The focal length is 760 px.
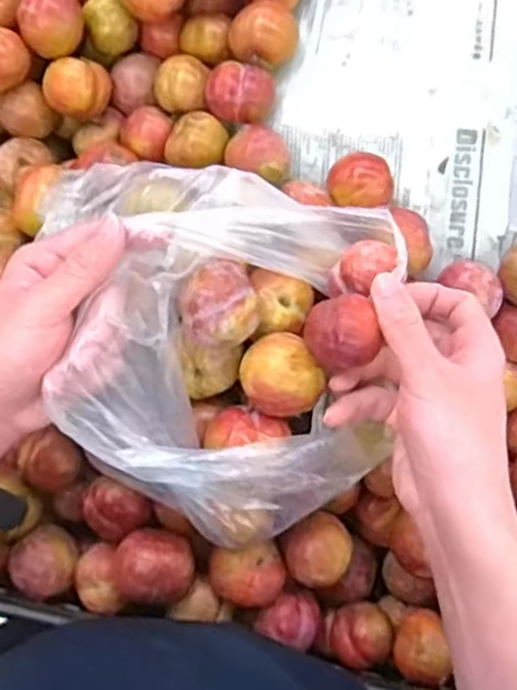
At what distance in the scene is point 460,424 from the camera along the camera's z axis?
35.9 centimetres

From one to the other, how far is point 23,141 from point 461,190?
1.009 ft

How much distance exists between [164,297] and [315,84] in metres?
0.211

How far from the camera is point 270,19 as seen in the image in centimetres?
48.9

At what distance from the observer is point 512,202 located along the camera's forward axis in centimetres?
50.8

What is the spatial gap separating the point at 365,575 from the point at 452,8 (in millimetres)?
377

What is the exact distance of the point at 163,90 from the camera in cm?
51.2

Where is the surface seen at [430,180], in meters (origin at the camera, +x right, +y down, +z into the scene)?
(0.118, -0.114, 0.510)

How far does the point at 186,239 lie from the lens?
0.401 m

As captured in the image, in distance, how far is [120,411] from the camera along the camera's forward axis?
398 mm

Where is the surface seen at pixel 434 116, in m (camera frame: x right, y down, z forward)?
(0.119, -0.155, 0.499)

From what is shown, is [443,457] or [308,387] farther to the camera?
[308,387]

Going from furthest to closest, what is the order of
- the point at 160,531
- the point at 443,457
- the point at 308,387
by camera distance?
the point at 160,531 → the point at 308,387 → the point at 443,457

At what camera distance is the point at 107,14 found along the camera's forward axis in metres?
0.512

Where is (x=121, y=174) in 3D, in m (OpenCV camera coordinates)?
(-0.082, -0.103, 0.449)

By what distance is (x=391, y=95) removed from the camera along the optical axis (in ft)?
1.639

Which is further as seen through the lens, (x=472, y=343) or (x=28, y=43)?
(x=28, y=43)

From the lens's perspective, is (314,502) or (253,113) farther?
(253,113)

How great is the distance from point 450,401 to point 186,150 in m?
0.246

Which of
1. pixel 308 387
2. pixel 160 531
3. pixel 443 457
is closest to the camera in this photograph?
pixel 443 457

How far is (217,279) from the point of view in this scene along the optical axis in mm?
393

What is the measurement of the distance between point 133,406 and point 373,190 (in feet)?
0.672

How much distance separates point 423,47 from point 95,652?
0.413 metres
